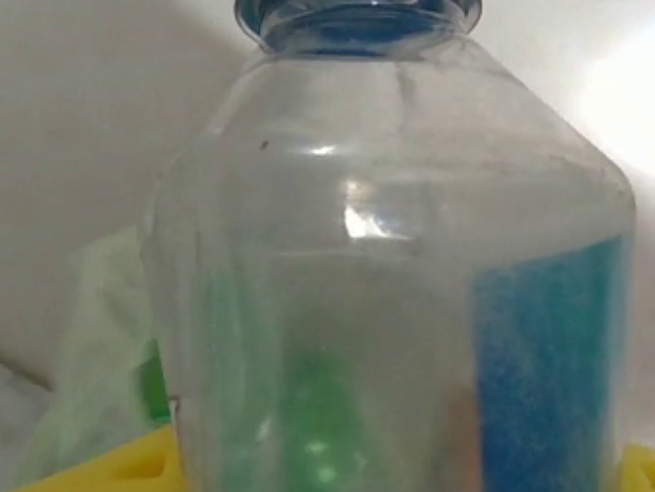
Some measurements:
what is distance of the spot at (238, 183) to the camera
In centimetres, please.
About 7.1 centimetres
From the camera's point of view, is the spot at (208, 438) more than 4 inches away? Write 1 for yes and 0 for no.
0
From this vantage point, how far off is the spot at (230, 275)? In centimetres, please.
About 6.8 centimetres
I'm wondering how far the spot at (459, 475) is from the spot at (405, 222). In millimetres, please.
About 23 millimetres
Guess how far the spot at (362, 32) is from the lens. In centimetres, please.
About 8.9 centimetres
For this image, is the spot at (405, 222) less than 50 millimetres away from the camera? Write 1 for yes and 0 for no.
0
